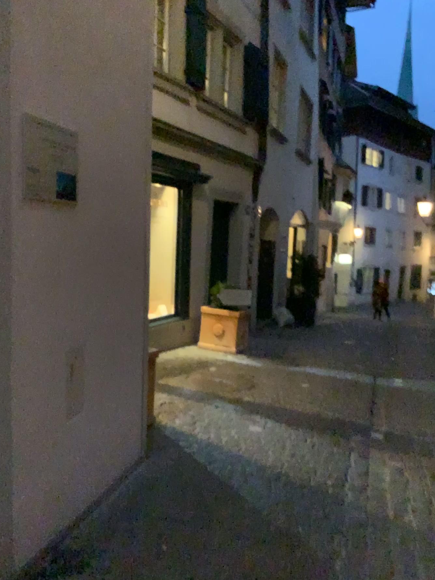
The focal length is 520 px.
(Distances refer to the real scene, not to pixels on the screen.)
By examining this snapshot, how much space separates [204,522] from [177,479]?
0.47 meters

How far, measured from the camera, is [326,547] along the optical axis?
2.32 metres

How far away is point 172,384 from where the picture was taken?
4733 mm

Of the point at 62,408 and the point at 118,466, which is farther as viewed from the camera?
the point at 118,466

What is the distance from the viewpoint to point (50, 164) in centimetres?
198

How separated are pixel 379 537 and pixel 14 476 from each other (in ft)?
5.43

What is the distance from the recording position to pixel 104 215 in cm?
250

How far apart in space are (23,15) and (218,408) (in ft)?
10.2

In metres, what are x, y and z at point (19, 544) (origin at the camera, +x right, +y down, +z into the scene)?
(-0.74, 0.95, 1.96)

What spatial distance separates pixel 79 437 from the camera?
2.36 meters

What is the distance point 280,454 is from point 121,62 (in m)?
2.46

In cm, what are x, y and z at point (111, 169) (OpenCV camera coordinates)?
(-52, -59, 255)

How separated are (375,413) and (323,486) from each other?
1551 millimetres

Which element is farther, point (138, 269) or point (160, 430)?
point (160, 430)

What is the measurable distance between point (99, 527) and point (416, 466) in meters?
2.02

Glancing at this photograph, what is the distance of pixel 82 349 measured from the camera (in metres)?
2.34

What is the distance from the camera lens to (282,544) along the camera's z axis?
7.59 feet

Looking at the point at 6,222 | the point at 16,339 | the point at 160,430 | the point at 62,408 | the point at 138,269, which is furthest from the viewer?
the point at 160,430

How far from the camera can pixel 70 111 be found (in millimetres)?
2109

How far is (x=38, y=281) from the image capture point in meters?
1.96

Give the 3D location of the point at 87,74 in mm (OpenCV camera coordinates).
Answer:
(-559, -926, 2241)

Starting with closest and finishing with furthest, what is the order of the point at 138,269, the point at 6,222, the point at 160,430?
the point at 6,222 < the point at 138,269 < the point at 160,430

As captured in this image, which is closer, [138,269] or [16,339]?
[16,339]
